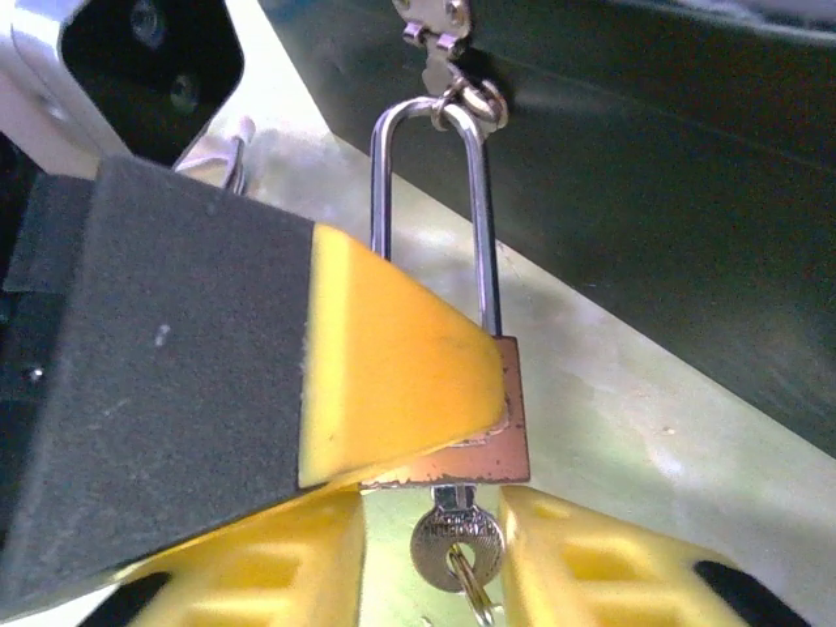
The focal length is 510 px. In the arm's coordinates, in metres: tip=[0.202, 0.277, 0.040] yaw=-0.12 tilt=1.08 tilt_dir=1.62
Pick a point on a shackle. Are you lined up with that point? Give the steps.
Shackle: pixel (487, 221)
Where the gripper would land if it went straight down: (431, 513)
Error right in the image ≈ 0.021 m
Error up in the image ≈ 0.047 m
Image right, in the arm's axes = (cos(yaw), sin(yaw)) = (cos(-0.12), sin(-0.12)) = (0.993, -0.120)
Image up, in the arm's axes = (-sin(yaw), cos(yaw)) = (0.120, 0.993)
Move = error right × image right + error up × image up = 0.021 × (0.993, -0.120) + 0.047 × (0.120, 0.993) = (0.026, 0.044) m
Target = tip + move = (0.202, 0.277) + (0.026, 0.044) = (0.228, 0.321) m
Distance to move = √(0.026² + 0.044²) = 0.051 m
Lined up (within 0.02 m)? 0.051 ≥ 0.02, so no
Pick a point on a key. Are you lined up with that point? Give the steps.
Key: pixel (453, 541)
Where the gripper would land if it went straight down: (431, 513)
Error right in the image ≈ 0.005 m
Error up in the image ≈ -0.005 m
Image right, in the arm's axes = (cos(yaw), sin(yaw)) = (cos(-0.12), sin(-0.12)) = (0.993, -0.120)
Image up, in the arm's axes = (-sin(yaw), cos(yaw)) = (0.120, 0.993)
Move = error right × image right + error up × image up = 0.005 × (0.993, -0.120) + (-0.005) × (0.120, 0.993) = (0.004, -0.006) m
Target = tip + move = (0.202, 0.277) + (0.004, -0.006) = (0.206, 0.271) m
Distance to move = √(0.004² + (-0.006)²) = 0.007 m
Lined up (within 0.02 m)? 0.007 < 0.02, so yes
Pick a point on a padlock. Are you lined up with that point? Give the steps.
Padlock: pixel (512, 425)
Where the gripper would land if it went straight down: (431, 513)
Error right in the image ≈ 0.019 m
Error up in the image ≈ 0.009 m
Image right, in the arm's axes = (cos(yaw), sin(yaw)) = (cos(-0.12), sin(-0.12)) = (0.993, -0.120)
Image up, in the arm's axes = (-sin(yaw), cos(yaw)) = (0.120, 0.993)
Move = error right × image right + error up × image up = 0.019 × (0.993, -0.120) + 0.009 × (0.120, 0.993) = (0.020, 0.007) m
Target = tip + move = (0.202, 0.277) + (0.020, 0.007) = (0.222, 0.284) m
Distance to move = √(0.020² + 0.007²) = 0.021 m
Lined up (within 0.02 m)? 0.021 ≥ 0.02, so no
